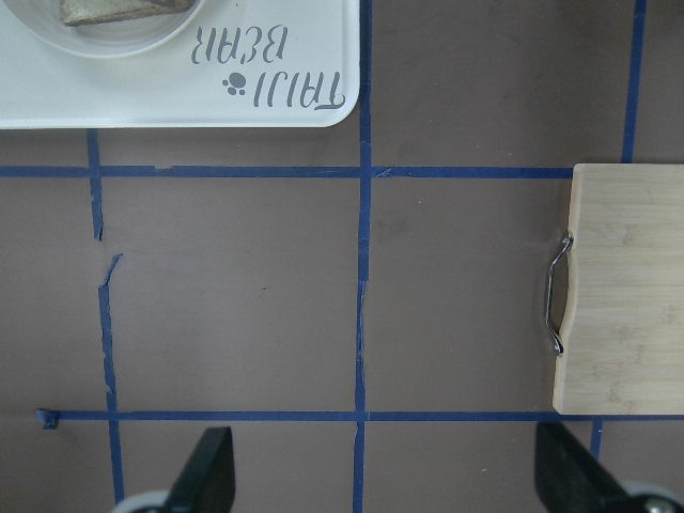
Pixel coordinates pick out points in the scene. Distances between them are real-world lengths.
distance from the spot at pixel column 418, row 313 to the spot at pixel column 509, row 152:
17 centimeters
3D dist the spot at pixel column 419, row 454 to the spot at pixel column 483, row 245:
22 centimeters
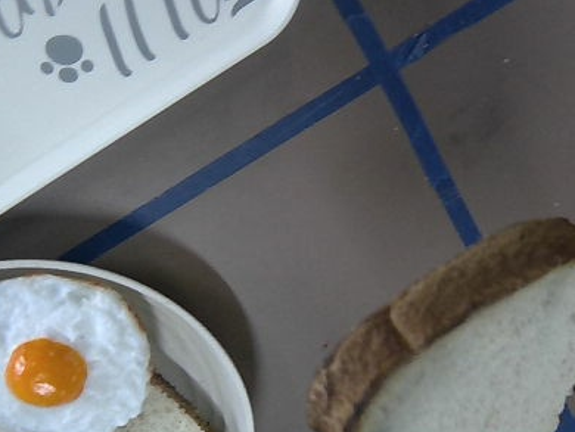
distance from the spot at pixel column 417, row 244 to the spot at pixel column 146, row 56:
16 centimeters
3D dist the spot at pixel column 98, row 326 to the spot at pixel column 550, row 376:
20 centimeters
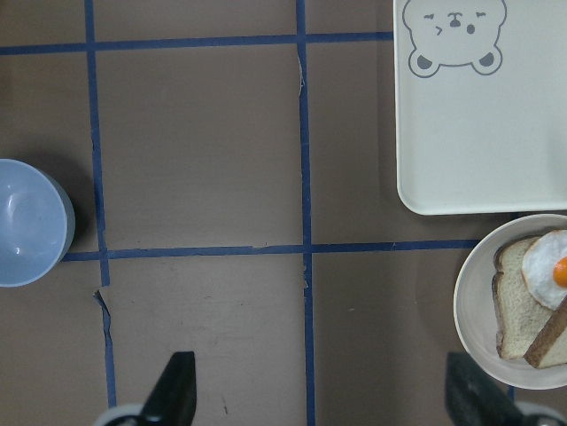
distance from the spot at pixel column 15, row 55 to the spot at pixel column 521, row 388:
71 centimeters
3D dist the spot at pixel column 140, row 235 to the spot at pixel column 124, row 151:
10 centimeters
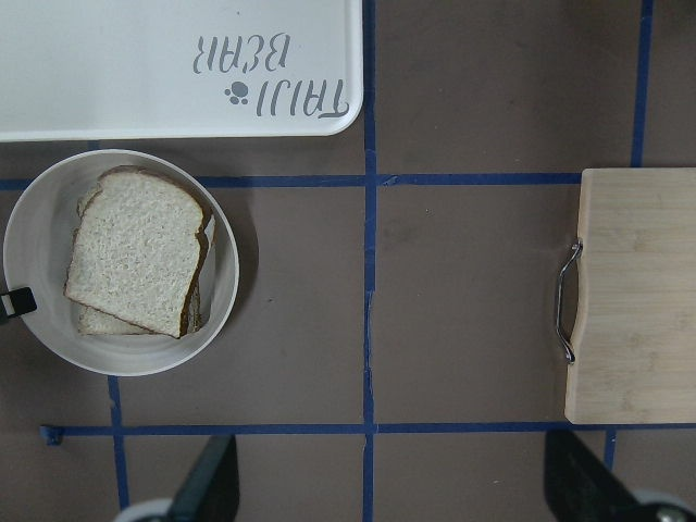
distance from the spot at pixel column 234, row 106 to the spot at pixel column 301, row 32:
9 centimeters
3D dist the spot at pixel column 549, row 282 to the spot at pixel column 522, row 75:
19 centimeters
